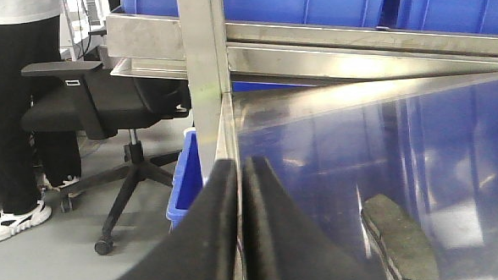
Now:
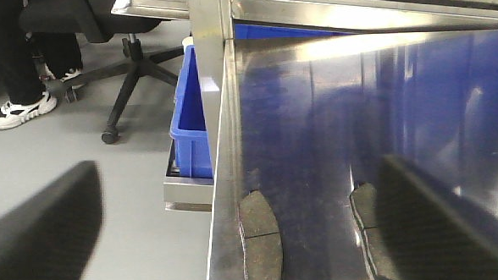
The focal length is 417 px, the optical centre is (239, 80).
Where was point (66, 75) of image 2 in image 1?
[63, 183]
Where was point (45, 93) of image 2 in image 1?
[40, 202]
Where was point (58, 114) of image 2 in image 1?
[51, 225]
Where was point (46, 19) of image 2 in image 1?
[48, 118]
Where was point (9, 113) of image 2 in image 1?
[0, 224]
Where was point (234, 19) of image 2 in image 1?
[231, 73]
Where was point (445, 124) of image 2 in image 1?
[458, 146]
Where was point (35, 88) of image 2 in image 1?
[31, 196]
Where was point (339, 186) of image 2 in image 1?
[347, 204]
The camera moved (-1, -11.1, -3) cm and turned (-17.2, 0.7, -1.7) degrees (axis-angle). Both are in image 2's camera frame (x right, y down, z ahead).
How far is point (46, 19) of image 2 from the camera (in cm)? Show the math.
Same point in image 1: (48, 118)
Lens distortion: small
With the camera's turn undone = (48, 118) rotated by (17.2, -0.7, 1.7) degrees = (39, -15)
Disparity in y = -15 - 19 = -34 px
Pixels from centre = -15 - 80 = -95 px
Depth = (focal length · move down - pixels from centre · move ahead) / disparity = (417 · (-11.1) - (-95) · (-3)) / (-34) = (-4628.7 - 285) / (-34) = -4913.7 / (-34) = 144.5 cm
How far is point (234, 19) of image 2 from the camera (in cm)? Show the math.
Same point in image 1: (231, 73)
Lens distortion: small
With the camera's turn undone = (231, 73) rotated by (17.2, -0.7, 1.7) degrees = (227, -57)
Disparity in y = -57 - 19 = -76 px
Pixels from centre = -57 - 80 = -137 px
Depth = (focal length · move down - pixels from centre · move ahead) / disparity = (417 · (-11.1) - (-137) · (-3)) / (-76) = (-4628.7 - 411) / (-76) = -5039.7 / (-76) = 66.3 cm
